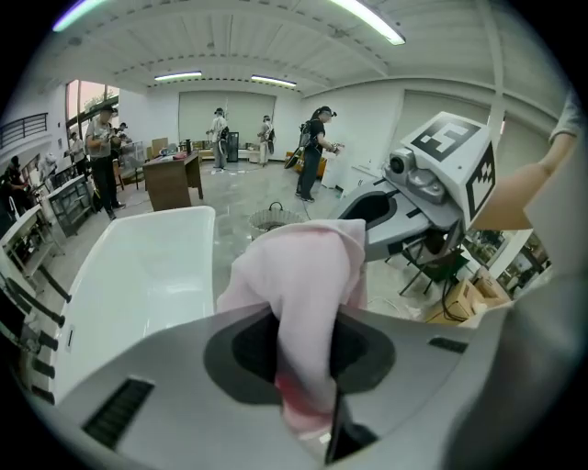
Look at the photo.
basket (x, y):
x=271, y=218
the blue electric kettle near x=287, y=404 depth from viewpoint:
Not in this picture.
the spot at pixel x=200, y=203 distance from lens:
6 feet.
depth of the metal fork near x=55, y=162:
Can't see any metal fork.
